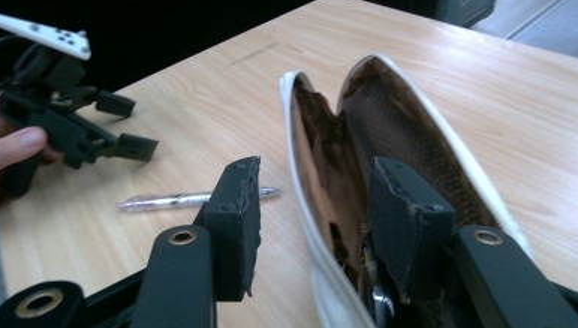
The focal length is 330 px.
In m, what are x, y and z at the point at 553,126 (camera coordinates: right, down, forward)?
(0.255, -0.036, 0.312)

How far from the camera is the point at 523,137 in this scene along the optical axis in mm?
306

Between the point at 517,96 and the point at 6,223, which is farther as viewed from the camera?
the point at 517,96

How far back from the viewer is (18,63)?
0.899 ft

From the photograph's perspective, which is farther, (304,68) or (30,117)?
(304,68)

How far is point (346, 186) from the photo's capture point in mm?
277

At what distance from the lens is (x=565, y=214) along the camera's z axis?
24.6cm

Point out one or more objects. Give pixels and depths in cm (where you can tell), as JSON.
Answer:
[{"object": "clear pen", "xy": [189, 201]}, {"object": "pencil case", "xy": [406, 125], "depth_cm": 21.0}]

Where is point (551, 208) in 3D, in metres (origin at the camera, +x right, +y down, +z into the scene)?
(0.204, 0.035, 0.251)

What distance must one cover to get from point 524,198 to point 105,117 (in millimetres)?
454

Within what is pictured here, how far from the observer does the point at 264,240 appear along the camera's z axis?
0.26m

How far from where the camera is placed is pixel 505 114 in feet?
1.08

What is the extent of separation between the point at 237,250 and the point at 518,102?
1.238ft

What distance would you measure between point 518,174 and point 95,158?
1.195 ft

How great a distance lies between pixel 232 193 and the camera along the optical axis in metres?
0.08

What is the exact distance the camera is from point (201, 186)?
308 millimetres

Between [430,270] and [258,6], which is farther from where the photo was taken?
[258,6]

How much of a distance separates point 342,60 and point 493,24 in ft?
5.75
